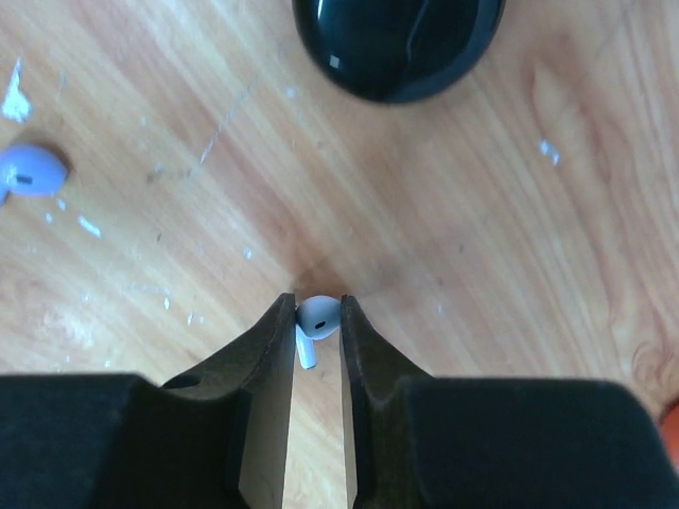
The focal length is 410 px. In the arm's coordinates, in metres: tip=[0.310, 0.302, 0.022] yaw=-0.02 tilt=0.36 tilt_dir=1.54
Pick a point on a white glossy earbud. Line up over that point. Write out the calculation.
White glossy earbud: at (316, 313)
Where the gripper would land: (318, 306)
Offset right in the picture ≈ 0.000 m
Offset up in the picture ≈ 0.000 m
Picture right, in the arm's axes = (cos(yaw), sin(yaw)) = (cos(-0.02), sin(-0.02)) = (1.000, -0.020)
Picture up, in the arm's axes = (-sin(yaw), cos(yaw)) = (0.020, 1.000)
Move = offset right × picture right + offset up × picture up = 0.000 × (1.000, -0.020) + 0.000 × (0.020, 1.000) = (0.000, 0.000) m
Target = tip + move = (0.310, 0.302) + (0.000, 0.000) = (0.310, 0.302) m
Length of the move = √(0.000² + 0.000²) = 0.000 m
Lined up before the move (within 0.02 m)? 0.000 < 0.02, so yes
